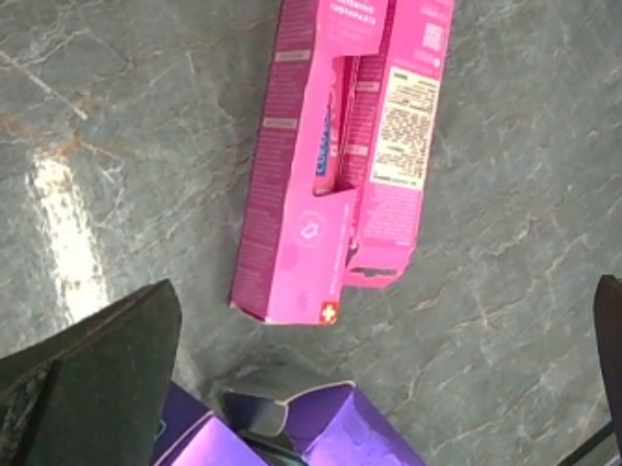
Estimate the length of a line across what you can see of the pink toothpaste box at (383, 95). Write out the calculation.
True size: about 4.4 cm
Opposite edges: (349, 92), (436, 101)
Size in pixels = sqrt((436 - 349)^2 + (101 - 92)^2) = 87 px
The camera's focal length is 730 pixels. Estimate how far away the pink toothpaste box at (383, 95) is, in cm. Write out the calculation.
Distance = focal length * true size / size in pixels = 730 * 4.4 / 87 = 36.9 cm
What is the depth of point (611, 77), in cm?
51.1
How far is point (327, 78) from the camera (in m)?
0.313
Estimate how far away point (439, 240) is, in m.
0.416
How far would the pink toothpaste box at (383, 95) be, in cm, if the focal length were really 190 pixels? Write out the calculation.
Distance = focal length * true size / size in pixels = 190 * 4.4 / 87 = 9.6 cm
